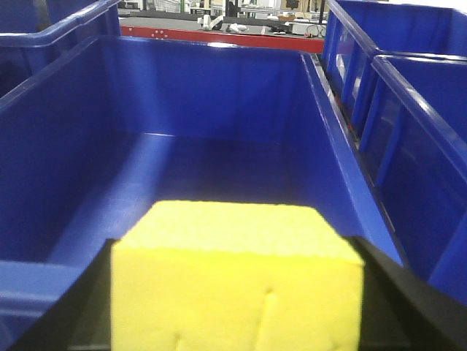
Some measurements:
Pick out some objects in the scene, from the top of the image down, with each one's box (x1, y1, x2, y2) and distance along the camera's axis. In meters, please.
blue plastic bin: [322, 0, 467, 136], 0.728 m
blue plastic bin: [0, 0, 120, 97], 0.493 m
blue plastic bin: [0, 37, 400, 337], 0.642 m
blue plastic bin: [360, 56, 467, 304], 0.461 m

